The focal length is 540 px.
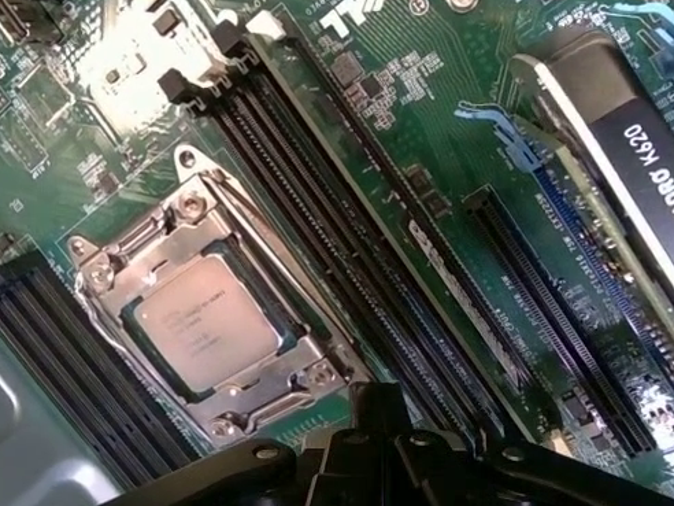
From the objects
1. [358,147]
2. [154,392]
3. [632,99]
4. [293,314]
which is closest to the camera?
[632,99]

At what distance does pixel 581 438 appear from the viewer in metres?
0.172

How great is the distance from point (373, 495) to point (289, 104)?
0.347ft

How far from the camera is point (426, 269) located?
0.533ft

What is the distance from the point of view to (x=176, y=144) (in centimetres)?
17.1

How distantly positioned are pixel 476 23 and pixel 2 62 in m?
0.153

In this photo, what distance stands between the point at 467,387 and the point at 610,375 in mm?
42

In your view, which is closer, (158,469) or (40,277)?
(40,277)

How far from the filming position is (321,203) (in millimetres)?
162

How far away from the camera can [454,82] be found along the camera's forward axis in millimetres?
147

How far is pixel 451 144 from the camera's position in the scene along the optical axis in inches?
5.96

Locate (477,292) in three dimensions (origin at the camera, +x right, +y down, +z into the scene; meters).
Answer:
(0.042, 0.012, 0.163)

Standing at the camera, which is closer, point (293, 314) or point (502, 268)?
point (502, 268)

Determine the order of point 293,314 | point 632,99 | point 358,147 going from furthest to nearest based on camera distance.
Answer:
1. point 293,314
2. point 358,147
3. point 632,99

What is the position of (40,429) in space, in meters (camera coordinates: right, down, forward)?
(-0.119, 0.071, 0.216)

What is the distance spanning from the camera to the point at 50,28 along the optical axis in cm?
16.4

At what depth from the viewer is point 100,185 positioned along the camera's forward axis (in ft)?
0.598

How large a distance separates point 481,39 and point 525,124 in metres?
0.035

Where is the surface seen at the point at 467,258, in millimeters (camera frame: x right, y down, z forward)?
(39, 2, 162)

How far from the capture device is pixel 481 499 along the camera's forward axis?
0.277 ft

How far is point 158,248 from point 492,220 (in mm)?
106

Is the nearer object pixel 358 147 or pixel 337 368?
pixel 358 147

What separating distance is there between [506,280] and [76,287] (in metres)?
0.149
